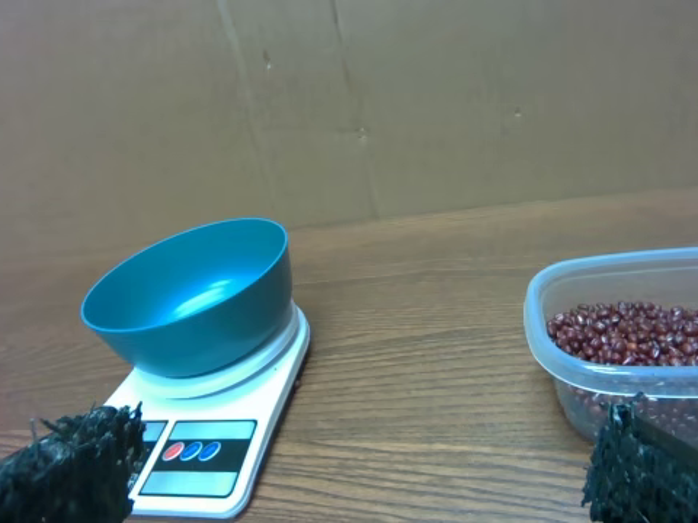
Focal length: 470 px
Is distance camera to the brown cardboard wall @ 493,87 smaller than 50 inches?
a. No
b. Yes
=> b
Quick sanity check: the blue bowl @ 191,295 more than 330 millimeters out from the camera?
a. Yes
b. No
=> a
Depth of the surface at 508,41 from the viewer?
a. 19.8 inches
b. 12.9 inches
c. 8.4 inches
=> a
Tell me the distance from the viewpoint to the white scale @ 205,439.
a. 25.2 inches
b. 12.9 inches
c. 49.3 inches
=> b
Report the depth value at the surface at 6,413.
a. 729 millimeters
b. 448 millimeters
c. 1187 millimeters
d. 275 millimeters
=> b
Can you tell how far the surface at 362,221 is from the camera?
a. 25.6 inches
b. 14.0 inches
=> a
